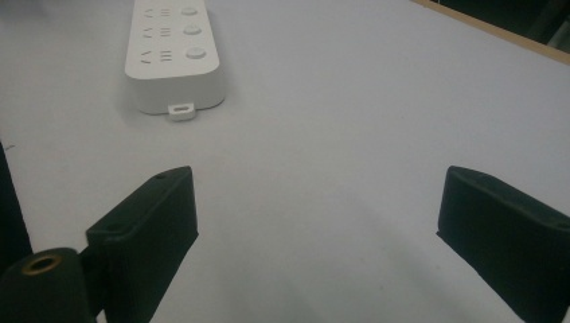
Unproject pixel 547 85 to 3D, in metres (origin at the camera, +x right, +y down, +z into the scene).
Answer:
(0.273, -0.079, 0.301)

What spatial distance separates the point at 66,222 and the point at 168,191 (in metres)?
0.124

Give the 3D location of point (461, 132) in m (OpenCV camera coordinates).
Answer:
(0.145, -0.023, 0.238)

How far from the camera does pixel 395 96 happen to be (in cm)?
26.6

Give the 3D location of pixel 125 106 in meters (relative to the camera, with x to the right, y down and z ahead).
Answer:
(-0.124, -0.042, 0.227)

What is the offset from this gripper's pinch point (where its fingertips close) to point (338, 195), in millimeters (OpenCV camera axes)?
(25, 15, 72)

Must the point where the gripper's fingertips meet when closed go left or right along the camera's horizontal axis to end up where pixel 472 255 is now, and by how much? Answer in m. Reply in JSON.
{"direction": "right", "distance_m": 0.045}

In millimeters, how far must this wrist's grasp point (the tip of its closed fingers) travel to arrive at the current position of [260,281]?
66

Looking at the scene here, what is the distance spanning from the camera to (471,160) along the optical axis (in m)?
0.216

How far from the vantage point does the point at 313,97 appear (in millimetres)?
255

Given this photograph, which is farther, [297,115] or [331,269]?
[297,115]

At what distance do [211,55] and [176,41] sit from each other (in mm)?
38

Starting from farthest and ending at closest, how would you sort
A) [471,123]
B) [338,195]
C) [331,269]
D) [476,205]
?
[471,123] > [338,195] > [331,269] > [476,205]

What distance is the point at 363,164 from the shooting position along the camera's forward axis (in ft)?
0.671

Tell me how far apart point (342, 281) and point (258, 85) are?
178 mm

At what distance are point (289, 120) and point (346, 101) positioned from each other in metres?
0.058

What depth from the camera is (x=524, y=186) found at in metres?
0.202

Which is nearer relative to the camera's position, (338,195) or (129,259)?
(129,259)

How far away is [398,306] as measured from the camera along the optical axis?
142 millimetres

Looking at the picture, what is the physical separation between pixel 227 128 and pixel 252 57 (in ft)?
0.358

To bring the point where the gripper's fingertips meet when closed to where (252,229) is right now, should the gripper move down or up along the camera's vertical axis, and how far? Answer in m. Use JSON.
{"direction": "down", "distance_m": 0.032}

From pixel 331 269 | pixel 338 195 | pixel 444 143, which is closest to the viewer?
pixel 331 269

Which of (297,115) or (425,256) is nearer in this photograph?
(425,256)

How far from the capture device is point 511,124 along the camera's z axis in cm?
25.1

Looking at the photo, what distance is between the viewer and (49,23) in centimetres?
30.9

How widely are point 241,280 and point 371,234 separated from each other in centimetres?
7.7

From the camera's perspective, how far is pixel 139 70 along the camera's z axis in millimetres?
206
